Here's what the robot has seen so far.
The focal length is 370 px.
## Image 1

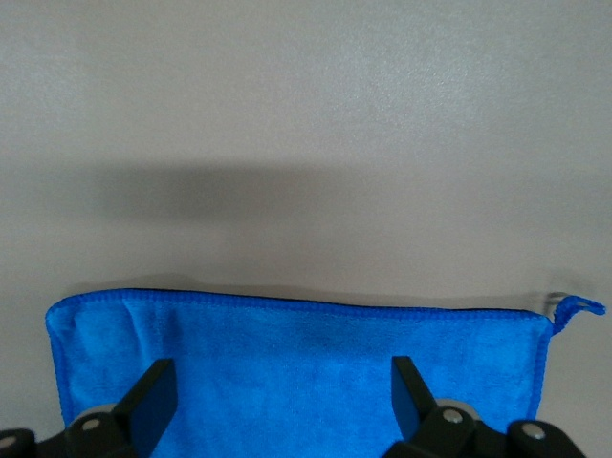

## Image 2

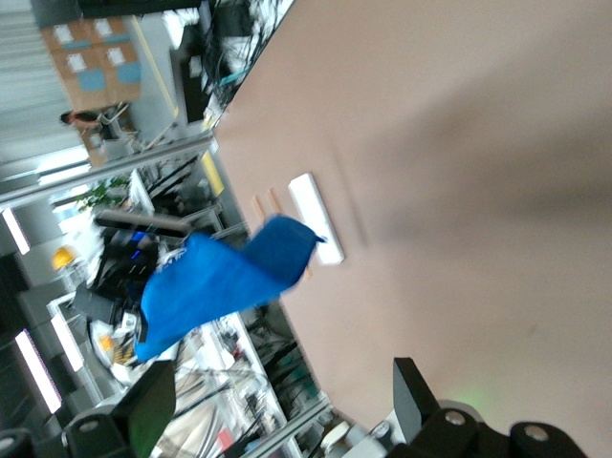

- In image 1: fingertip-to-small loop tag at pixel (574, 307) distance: 7 inches.
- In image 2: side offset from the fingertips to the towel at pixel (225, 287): Left 3 inches.
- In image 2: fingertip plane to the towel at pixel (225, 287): 10 inches.
